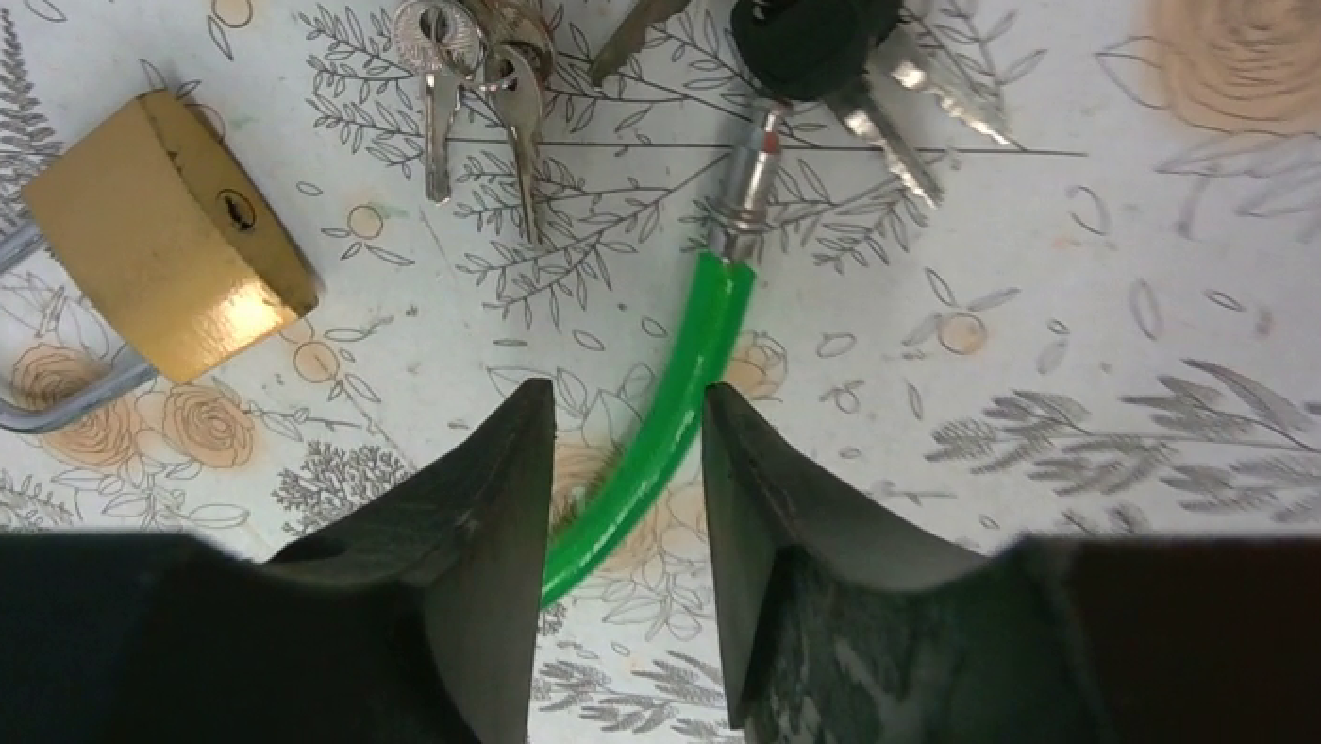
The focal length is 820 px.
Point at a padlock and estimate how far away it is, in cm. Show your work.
Position in the image: (161, 229)
Edges: (28, 184), (168, 378)
Size in pixels = √((168 - 28)² + (378 - 184)²) = 239 px
Actual size ≈ 5.3 cm
Distance = focal length · actual size / size in pixels = 820 · 5.3 / 239 = 18.2 cm
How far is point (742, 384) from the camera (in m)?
0.183
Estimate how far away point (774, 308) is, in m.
0.175
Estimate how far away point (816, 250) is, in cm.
16.8
